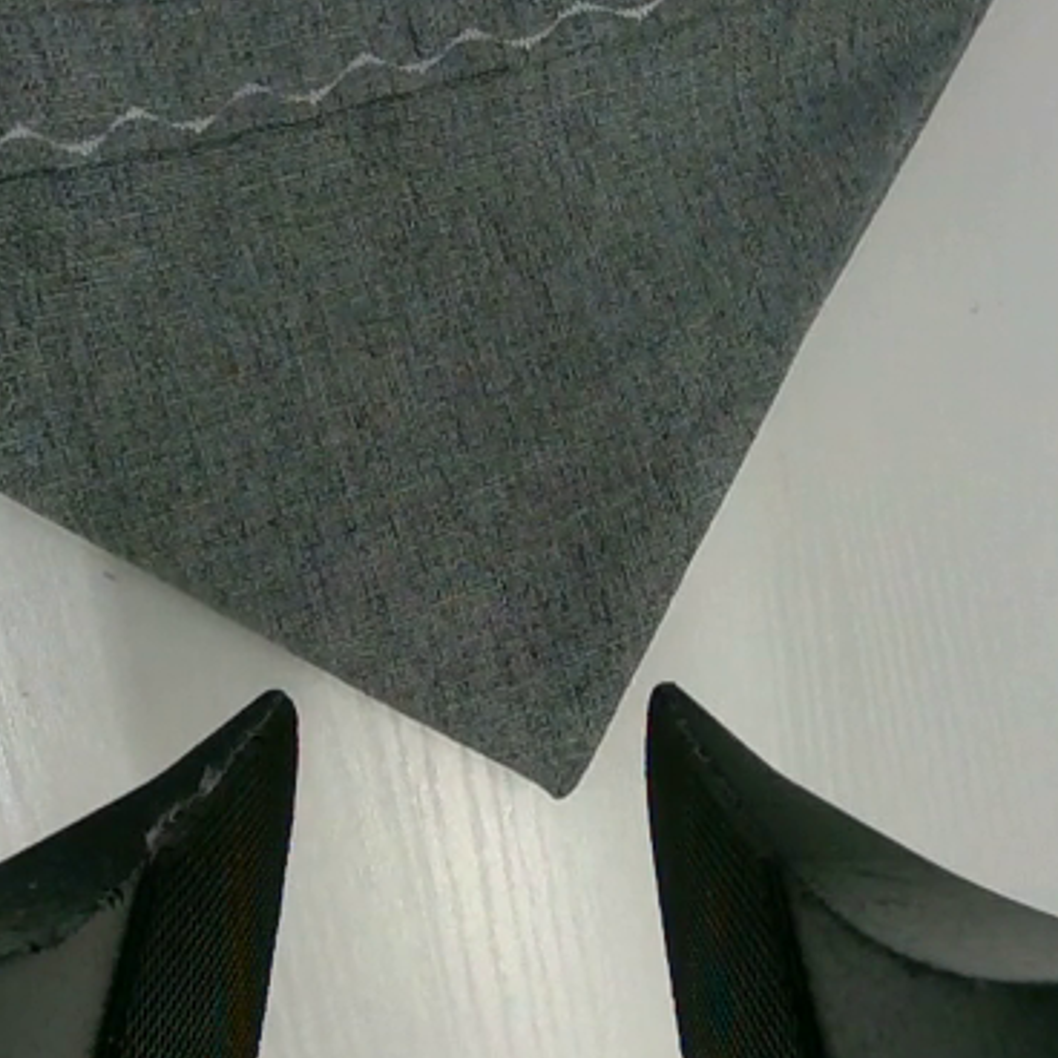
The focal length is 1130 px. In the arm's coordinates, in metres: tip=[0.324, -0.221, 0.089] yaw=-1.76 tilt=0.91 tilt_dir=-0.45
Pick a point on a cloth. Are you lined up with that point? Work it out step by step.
Cloth: at (363, 242)
Going straight down, the gripper lands at: (347, 666)
Offset right in the picture ≈ 0.004 m
Offset up in the picture ≈ 0.081 m
Picture right, in the arm's axes = (cos(yaw), sin(yaw)) = (cos(-1.76), sin(-1.76)) = (-0.188, -0.982)
Picture up, in the arm's axes = (-sin(yaw), cos(yaw)) = (0.982, -0.188)
Move = offset right * picture right + offset up * picture up = 0.004 * (-0.188, -0.982) + 0.081 * (0.982, -0.188) = (0.079, -0.019) m
Goal = tip + move = (0.324, -0.221) + (0.079, -0.019) = (0.403, -0.240) m
Length of the move = sqrt(0.079^2 + (-0.019)^2) = 0.081 m
Lined up (within 0.02 m)? 0.081 >= 0.02, so no
